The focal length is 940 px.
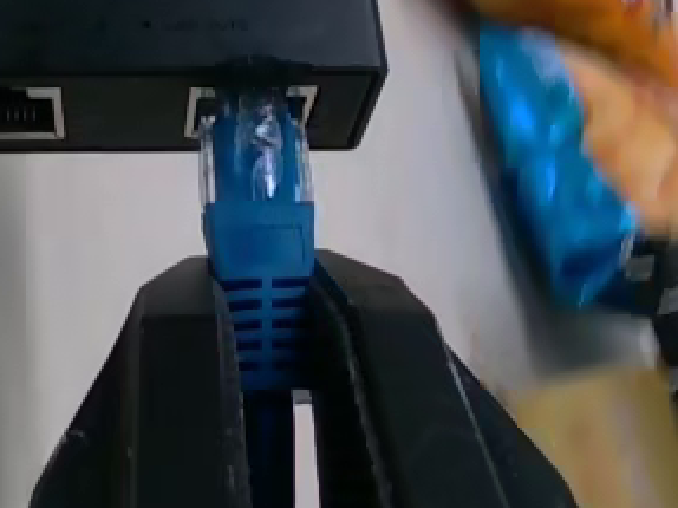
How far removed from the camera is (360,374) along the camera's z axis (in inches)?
2.94

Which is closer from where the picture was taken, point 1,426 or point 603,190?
point 1,426

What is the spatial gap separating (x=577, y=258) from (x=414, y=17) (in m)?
0.130

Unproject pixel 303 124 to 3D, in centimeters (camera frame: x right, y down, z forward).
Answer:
(-0.4, -1.5, 10.8)

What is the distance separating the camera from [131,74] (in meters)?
0.095

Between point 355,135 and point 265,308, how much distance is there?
0.031 metres

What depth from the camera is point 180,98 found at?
102mm

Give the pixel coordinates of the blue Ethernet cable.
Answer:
[256, 204]

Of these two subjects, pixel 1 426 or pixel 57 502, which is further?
pixel 1 426

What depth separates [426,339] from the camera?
79 mm

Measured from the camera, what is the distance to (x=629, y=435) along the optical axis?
0.306m

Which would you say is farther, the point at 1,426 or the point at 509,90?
the point at 509,90

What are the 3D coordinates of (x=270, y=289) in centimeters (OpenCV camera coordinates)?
(-0.7, 0.3, 9.2)

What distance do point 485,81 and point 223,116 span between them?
30.8 cm

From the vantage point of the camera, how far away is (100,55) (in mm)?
95

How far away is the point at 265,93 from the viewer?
10.1cm

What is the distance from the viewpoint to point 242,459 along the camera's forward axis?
6.5cm
